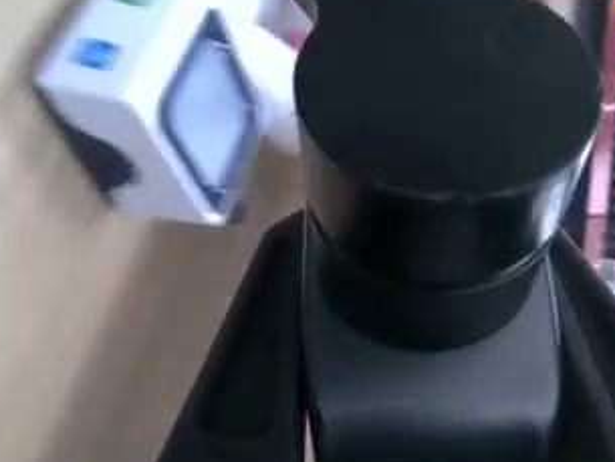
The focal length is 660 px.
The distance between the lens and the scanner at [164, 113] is 0.33 metres.
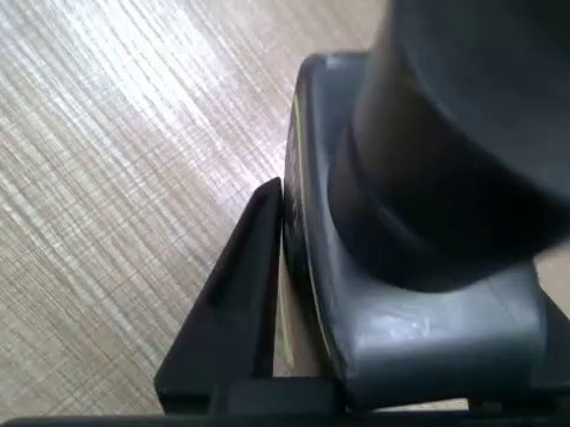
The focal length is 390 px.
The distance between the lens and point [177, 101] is 0.16 metres.
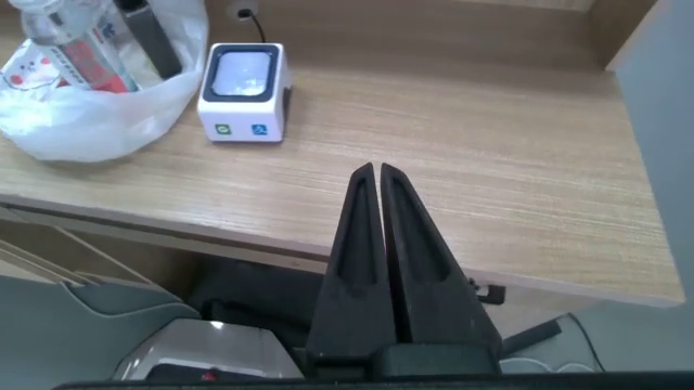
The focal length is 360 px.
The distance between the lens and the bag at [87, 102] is 0.37 metres.
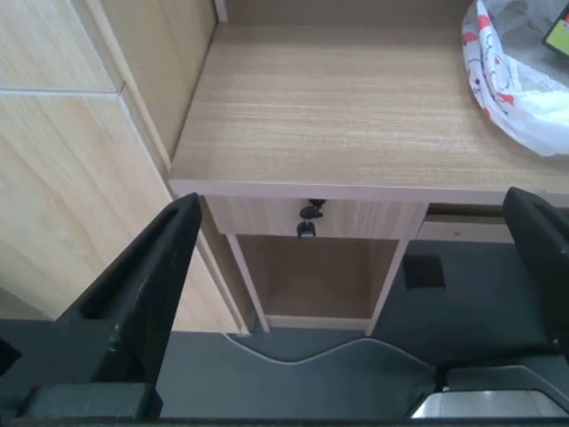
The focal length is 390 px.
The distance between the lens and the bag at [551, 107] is 0.41 metres.
